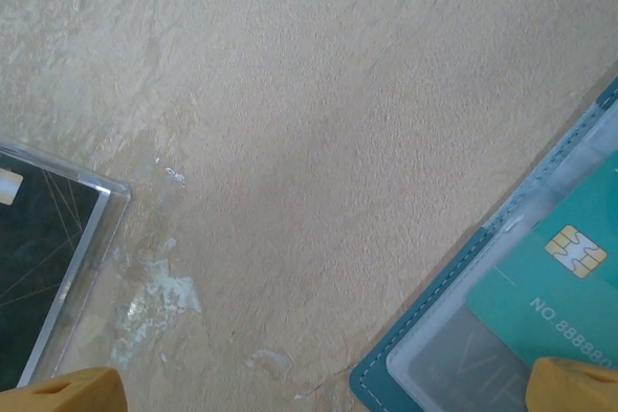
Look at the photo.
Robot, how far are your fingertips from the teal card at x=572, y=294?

62 mm

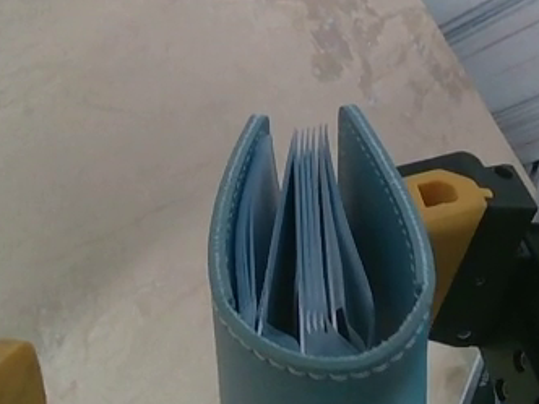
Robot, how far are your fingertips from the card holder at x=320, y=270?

17 mm

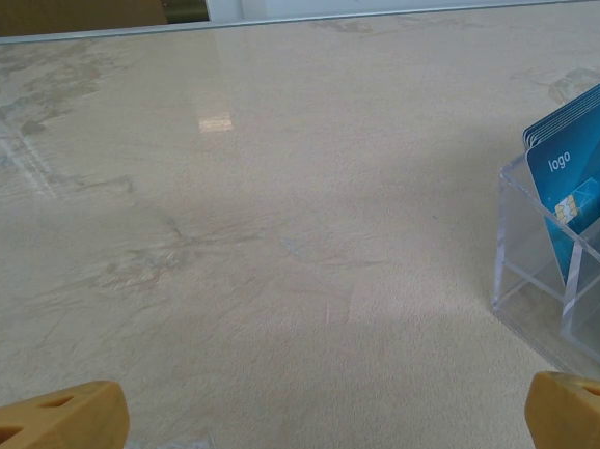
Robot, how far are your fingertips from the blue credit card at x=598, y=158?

136 mm

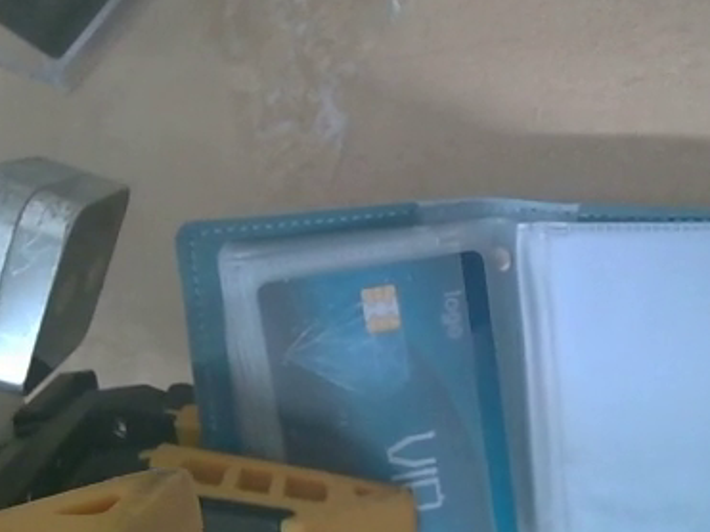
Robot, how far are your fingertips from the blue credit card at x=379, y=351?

88 mm

